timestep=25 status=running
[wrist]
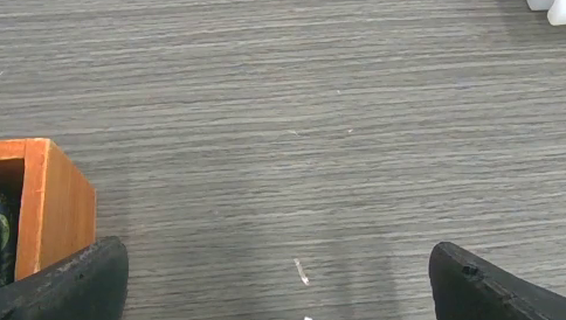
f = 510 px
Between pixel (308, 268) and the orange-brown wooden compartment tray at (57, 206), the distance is 9.0 centimeters.
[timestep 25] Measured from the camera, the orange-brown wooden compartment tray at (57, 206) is 15.7 centimeters away.
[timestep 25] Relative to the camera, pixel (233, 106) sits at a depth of 21.6 centimeters.
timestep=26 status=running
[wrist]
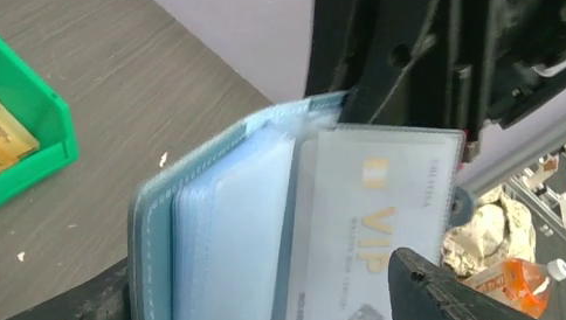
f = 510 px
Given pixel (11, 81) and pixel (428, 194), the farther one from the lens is pixel (11, 81).
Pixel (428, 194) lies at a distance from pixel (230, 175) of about 8.9 centimeters.
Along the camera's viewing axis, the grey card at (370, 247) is 17.9 centimeters out.
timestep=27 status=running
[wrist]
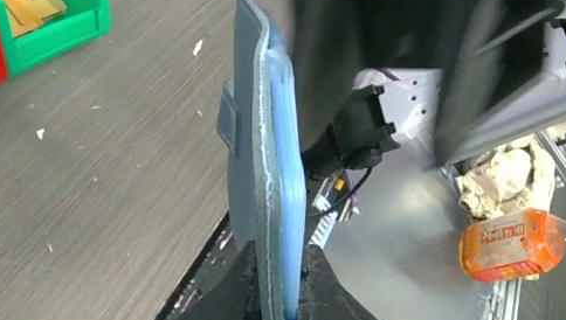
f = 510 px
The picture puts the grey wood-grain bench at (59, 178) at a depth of 45.7 centimeters.
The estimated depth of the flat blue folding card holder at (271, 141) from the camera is 9.9 centimeters.
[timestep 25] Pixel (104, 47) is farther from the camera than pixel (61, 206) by 6.6 centimeters.
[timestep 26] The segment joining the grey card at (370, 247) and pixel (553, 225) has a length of 135.8 centimeters.
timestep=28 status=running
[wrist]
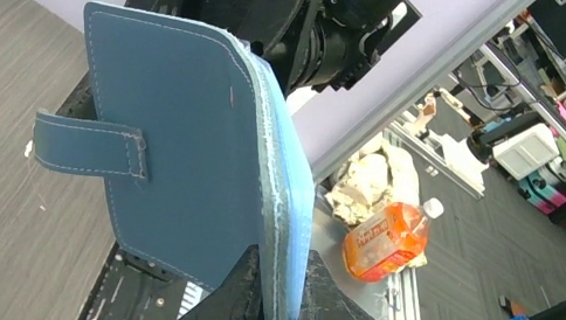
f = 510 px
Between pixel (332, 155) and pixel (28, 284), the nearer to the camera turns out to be pixel (28, 284).
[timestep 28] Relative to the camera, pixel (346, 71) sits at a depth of 35.8 centimeters.
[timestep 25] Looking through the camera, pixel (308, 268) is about 18.8 centimeters away.
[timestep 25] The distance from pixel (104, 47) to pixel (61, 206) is 9.2 centimeters.
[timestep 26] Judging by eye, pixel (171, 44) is 84.3 centimeters from the camera.
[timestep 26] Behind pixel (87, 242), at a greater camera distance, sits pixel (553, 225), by 78.3 centimeters.
